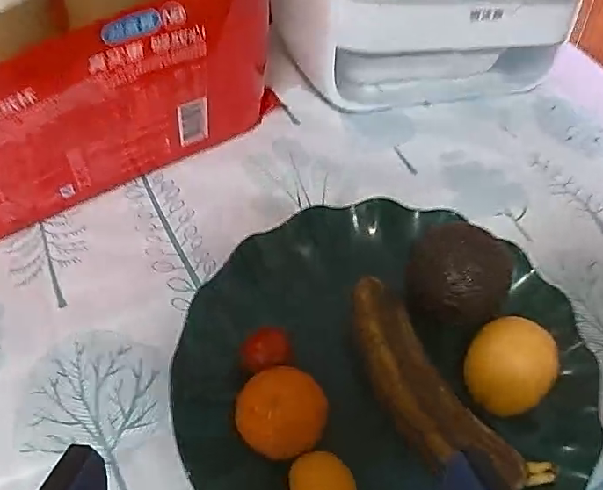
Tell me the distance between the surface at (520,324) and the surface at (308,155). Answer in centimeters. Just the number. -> 21.0
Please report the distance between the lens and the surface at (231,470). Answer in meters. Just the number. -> 0.245
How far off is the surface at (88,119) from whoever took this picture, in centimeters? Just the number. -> 31.5
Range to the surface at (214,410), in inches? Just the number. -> 10.4
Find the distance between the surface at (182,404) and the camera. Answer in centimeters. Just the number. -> 25.9
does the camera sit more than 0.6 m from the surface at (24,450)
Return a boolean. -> false
